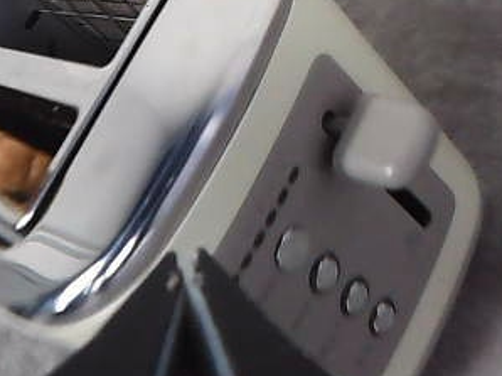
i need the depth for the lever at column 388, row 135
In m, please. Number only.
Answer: 0.226
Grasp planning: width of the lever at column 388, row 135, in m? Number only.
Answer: 0.033
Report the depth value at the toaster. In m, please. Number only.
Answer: 0.214
